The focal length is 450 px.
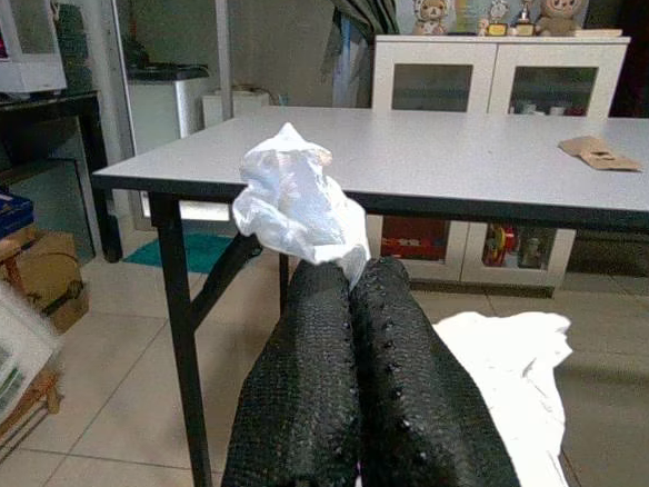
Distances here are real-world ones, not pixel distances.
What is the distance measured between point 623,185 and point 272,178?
22.45 inches

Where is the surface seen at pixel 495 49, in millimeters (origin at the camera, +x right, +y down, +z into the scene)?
(495, -564, 1313)

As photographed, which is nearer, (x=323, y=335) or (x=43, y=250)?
(x=323, y=335)

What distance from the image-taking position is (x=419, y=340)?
0.214ft

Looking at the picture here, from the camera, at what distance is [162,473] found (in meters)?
0.93

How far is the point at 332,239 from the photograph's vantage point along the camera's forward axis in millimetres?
90

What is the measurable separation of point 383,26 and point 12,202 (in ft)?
4.23

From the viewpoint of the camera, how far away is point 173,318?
0.66 m

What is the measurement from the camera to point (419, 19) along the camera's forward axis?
4.932ft

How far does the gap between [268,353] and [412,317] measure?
2.3 cm

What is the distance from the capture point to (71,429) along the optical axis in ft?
3.35

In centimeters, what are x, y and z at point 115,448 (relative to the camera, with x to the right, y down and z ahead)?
(-46.1, 45.1, 98.0)

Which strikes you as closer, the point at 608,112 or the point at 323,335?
the point at 323,335

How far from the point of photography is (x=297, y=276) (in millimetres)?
84

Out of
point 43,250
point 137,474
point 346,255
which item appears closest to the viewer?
point 346,255

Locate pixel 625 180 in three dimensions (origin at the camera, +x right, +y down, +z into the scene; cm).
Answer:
(35.9, -7.5, 54.5)

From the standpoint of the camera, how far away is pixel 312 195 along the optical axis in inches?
3.59

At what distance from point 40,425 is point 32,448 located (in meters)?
0.06

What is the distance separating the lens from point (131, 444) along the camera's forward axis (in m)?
0.99

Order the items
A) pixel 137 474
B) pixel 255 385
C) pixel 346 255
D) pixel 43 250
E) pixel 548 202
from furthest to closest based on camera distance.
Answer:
pixel 43 250 → pixel 137 474 → pixel 548 202 → pixel 346 255 → pixel 255 385

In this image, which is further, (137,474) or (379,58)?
(379,58)

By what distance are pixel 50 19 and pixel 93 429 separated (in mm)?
1154

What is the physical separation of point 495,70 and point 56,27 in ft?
4.43
